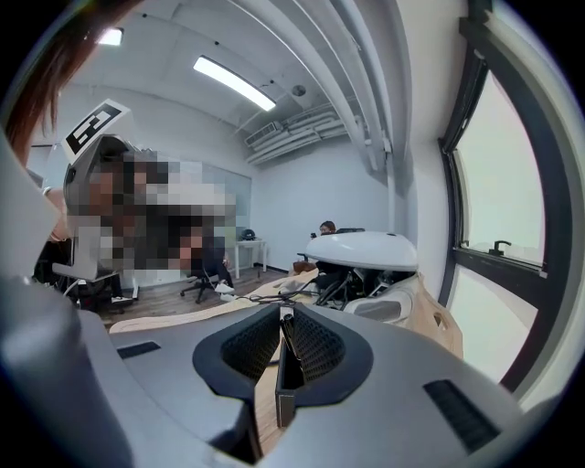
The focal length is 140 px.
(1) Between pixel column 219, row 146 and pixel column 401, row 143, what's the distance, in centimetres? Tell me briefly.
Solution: 324 cm
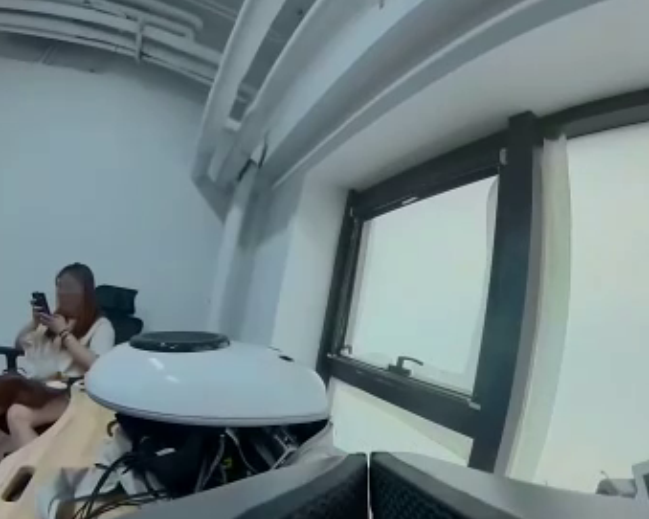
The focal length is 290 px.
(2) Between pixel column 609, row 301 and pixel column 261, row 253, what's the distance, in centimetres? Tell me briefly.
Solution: 172 cm
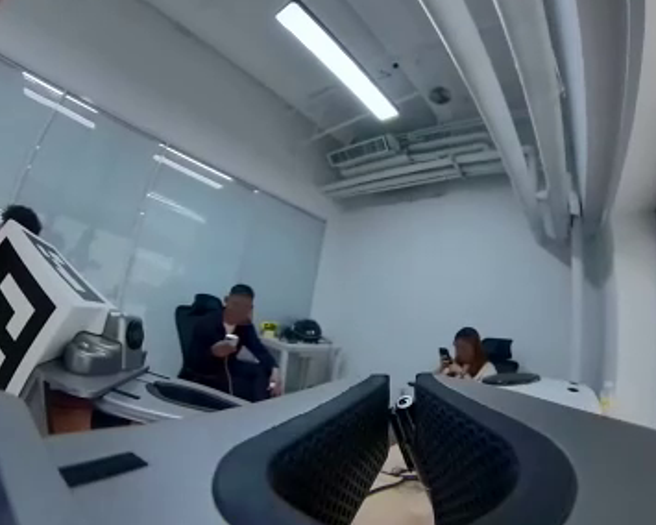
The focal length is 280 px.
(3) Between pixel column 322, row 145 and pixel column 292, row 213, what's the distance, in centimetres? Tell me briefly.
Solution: 104 cm
